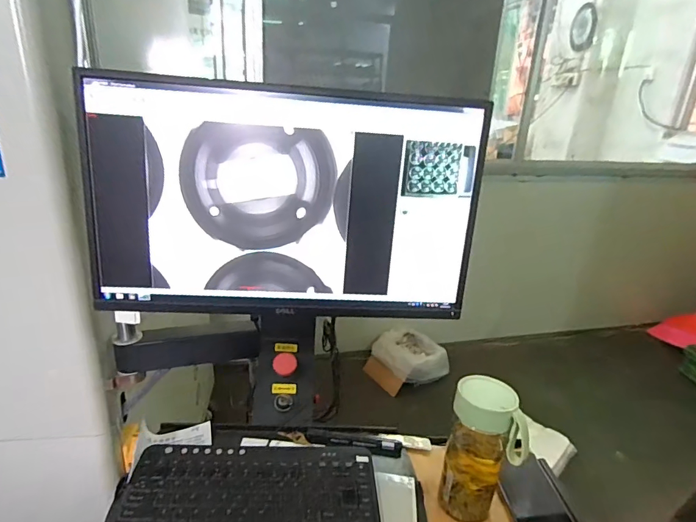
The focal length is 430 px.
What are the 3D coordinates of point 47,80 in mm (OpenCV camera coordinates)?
(-419, -252, 586)

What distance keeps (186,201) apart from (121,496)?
388mm

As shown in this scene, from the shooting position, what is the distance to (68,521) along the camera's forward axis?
1.111 metres

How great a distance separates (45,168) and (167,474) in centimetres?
46.6

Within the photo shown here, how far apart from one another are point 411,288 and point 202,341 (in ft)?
1.708

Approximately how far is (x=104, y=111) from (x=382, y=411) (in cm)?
179.6

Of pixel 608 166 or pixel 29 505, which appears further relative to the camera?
pixel 608 166

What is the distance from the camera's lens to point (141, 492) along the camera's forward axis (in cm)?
53.2

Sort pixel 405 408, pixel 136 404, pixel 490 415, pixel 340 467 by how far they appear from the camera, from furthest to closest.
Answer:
pixel 405 408 > pixel 136 404 > pixel 340 467 > pixel 490 415

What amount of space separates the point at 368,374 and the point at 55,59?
5.811 feet

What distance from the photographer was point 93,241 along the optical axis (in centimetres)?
58.8

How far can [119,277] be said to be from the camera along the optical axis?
1.989 ft

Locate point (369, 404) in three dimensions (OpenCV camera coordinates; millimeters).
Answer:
(100, 676, 2023)

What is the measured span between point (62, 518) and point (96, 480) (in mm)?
126

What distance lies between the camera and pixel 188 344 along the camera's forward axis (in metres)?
0.900

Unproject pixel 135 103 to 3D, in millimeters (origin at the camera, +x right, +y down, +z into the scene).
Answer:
(-277, -204, 549)

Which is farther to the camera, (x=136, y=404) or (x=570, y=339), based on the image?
(x=570, y=339)

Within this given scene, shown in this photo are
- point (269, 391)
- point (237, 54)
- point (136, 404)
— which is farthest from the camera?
point (237, 54)

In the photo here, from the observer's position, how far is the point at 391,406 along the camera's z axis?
6.689 feet

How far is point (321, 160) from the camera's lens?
59.6 cm

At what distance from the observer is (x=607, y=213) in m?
2.549

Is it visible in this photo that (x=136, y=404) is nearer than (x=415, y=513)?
No

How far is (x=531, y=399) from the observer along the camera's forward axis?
1967mm
